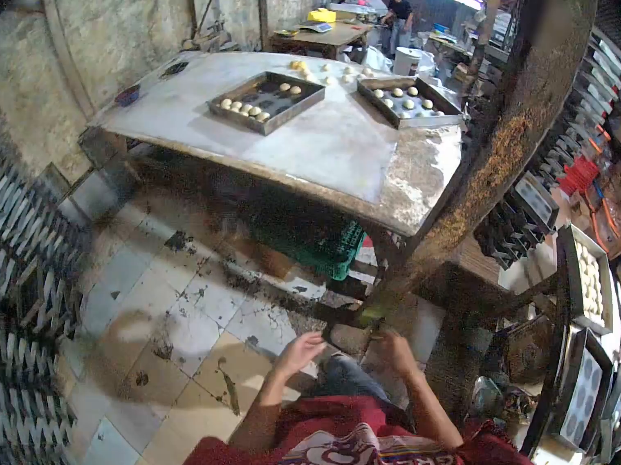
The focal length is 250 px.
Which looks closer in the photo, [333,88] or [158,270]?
[333,88]

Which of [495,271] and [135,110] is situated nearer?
[135,110]

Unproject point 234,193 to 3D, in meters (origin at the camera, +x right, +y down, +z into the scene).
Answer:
(-0.532, -0.274, 1.702)

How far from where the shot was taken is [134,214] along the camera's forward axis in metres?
1.91

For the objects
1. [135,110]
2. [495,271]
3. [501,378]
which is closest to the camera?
[501,378]

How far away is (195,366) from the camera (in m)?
1.27

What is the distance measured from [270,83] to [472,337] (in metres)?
1.81

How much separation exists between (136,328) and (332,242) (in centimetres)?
146.5

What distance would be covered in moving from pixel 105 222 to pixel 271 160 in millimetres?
2199

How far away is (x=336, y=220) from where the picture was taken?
1.41 metres

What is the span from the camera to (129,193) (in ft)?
6.09

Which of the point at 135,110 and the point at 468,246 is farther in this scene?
the point at 468,246

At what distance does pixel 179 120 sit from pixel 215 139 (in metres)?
0.36

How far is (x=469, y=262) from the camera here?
1.59m

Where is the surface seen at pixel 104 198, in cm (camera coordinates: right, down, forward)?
(-201.3, -35.3, 183.8)

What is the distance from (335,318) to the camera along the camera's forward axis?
4.707ft

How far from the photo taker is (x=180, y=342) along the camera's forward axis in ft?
4.38

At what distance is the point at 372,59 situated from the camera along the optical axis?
2.83 metres

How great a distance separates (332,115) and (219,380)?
5.007 ft

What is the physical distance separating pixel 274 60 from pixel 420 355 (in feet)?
6.99

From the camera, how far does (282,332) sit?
1425mm

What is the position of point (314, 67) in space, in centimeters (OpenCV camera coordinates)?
(2.4, -97.9, 125.8)

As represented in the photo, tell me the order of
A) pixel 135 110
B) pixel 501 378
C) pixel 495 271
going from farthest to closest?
1. pixel 495 271
2. pixel 135 110
3. pixel 501 378
